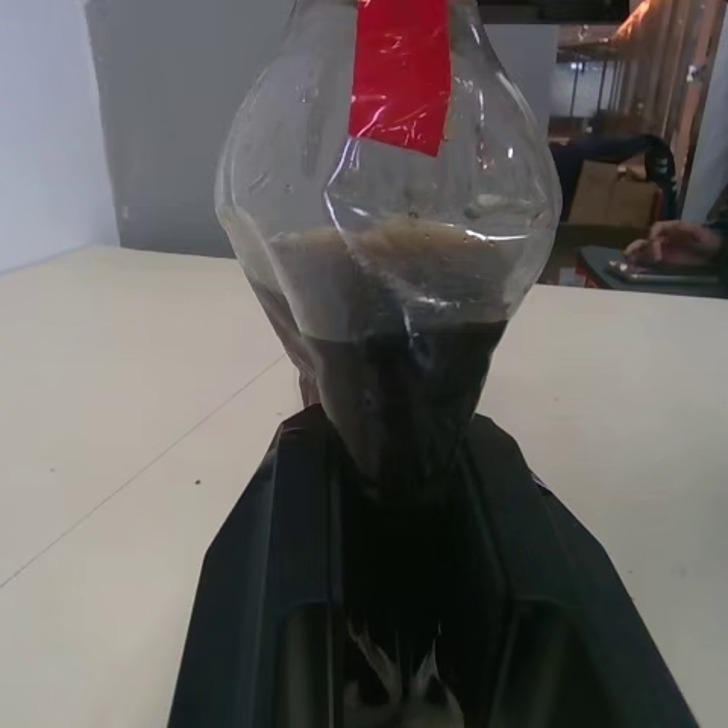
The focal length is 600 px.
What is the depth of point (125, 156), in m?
0.77
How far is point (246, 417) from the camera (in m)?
0.34
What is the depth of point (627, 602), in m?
0.06
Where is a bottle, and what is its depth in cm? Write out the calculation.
Position in the image: (417, 129)
Edges: (261, 300), (549, 154)
Apparent size = √((549 − 261)² + (300 − 154)²) = 323 px
Actual size ≈ 3.8 cm
Distance from the camera = focal length × actual size ÷ apparent size = 600 × 3.8 ÷ 323 = 7.1 cm
